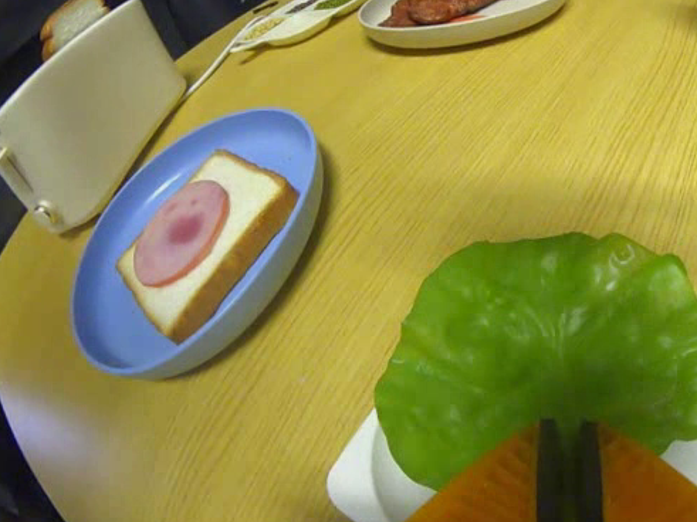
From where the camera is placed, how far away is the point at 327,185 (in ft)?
0.926

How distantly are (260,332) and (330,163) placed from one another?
0.420 feet

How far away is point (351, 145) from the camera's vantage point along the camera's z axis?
0.298 meters

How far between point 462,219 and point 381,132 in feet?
0.356

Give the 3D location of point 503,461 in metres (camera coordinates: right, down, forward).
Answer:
(0.037, 0.064, 0.113)

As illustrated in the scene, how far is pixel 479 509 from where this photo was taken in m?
0.092

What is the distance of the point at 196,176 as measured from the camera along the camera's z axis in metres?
0.311

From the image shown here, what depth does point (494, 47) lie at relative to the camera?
321mm

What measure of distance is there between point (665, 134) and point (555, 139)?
6.3 centimetres

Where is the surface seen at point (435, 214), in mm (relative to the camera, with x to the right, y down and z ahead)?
(43, -26, 230)

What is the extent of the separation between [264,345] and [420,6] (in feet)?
1.122

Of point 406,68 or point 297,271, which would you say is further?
point 406,68

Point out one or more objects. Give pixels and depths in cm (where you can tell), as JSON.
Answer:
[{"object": "divided seasoning dish", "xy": [301, 20], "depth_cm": 48.9}, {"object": "leafy greens", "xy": [557, 348], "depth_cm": 13.6}, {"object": "toaster", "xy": [81, 107]}, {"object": "oval dish", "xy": [535, 0]}, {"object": "blue plate", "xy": [280, 141], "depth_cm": 30.5}]

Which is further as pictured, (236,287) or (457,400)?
(236,287)

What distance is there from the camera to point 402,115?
11.79 inches

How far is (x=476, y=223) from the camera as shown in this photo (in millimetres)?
216

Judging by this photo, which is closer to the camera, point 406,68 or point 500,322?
point 500,322

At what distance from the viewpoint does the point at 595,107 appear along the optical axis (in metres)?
0.235
